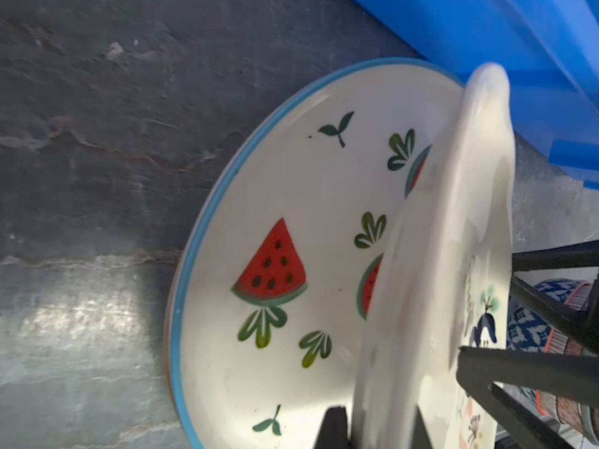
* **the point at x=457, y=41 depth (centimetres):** 17
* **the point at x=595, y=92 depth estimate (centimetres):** 14
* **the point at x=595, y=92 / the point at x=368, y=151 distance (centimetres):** 10
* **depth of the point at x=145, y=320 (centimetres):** 16
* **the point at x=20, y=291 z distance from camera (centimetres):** 14
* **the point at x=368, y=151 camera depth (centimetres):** 17
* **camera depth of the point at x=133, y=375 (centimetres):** 17
